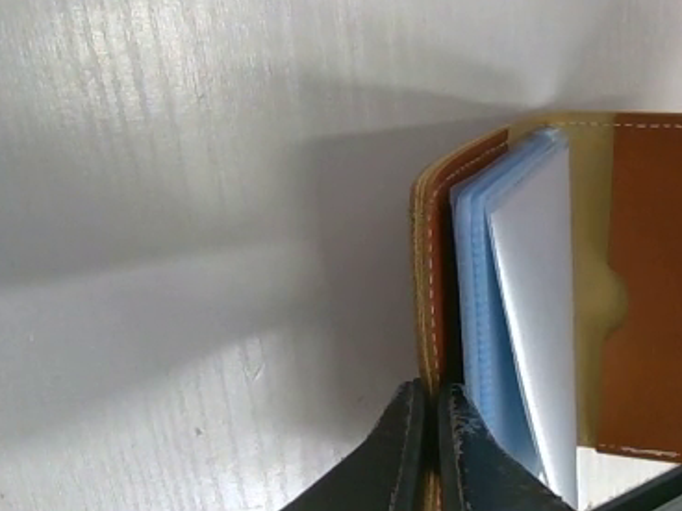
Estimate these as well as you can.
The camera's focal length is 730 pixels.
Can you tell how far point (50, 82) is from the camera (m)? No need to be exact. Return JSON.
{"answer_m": 0.14}
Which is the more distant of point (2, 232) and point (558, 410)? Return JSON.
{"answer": "point (558, 410)"}
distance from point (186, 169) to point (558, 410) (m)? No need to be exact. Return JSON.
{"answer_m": 0.10}
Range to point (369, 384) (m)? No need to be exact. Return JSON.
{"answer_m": 0.19}
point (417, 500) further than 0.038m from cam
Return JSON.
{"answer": true}
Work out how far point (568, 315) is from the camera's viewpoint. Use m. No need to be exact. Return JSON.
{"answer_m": 0.17}
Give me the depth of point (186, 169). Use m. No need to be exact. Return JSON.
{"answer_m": 0.15}
